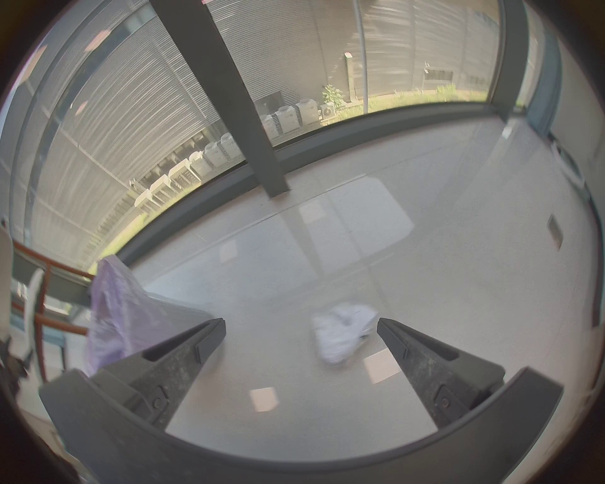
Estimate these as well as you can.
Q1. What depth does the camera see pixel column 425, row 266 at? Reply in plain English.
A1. 11.7 inches.

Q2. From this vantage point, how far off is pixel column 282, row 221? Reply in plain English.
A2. Estimated at 16.5 inches.

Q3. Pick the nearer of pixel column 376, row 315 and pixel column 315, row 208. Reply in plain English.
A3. Closer: pixel column 376, row 315

